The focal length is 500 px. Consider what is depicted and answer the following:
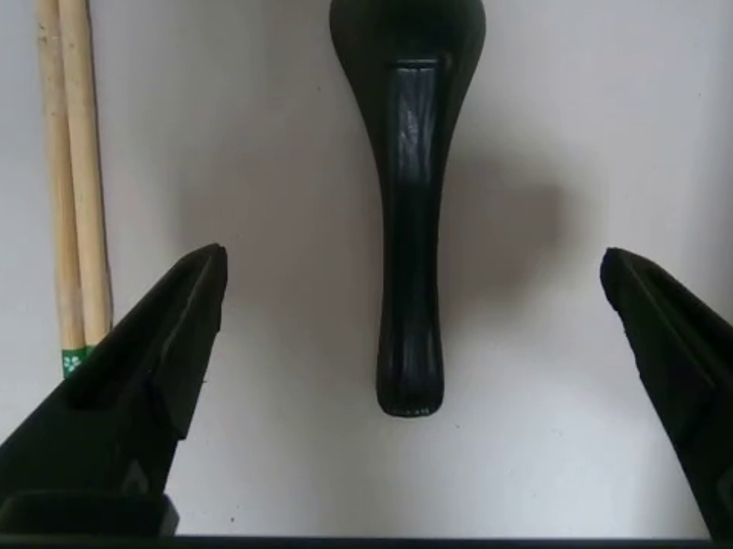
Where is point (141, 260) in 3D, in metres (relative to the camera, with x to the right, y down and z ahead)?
(-0.077, -0.005, 0.173)

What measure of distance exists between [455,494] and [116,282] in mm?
150

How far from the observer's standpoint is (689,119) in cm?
15.7

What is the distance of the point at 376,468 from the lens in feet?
0.631

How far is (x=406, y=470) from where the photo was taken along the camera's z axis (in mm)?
193

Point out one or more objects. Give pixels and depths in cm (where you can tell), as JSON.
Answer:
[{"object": "chopsticks", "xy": [69, 168]}, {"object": "spoon", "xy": [408, 182], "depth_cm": 14.5}]

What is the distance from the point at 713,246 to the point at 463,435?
111mm

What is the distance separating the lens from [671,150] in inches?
6.28

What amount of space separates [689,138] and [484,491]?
0.484 ft

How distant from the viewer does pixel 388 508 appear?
0.199 meters

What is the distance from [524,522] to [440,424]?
2.25 inches

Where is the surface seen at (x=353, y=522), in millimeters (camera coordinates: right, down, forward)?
(-5, 101, 202)

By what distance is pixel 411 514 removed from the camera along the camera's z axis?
0.199m

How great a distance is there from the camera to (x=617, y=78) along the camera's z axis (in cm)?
15.5

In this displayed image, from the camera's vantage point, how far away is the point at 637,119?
15.8 cm
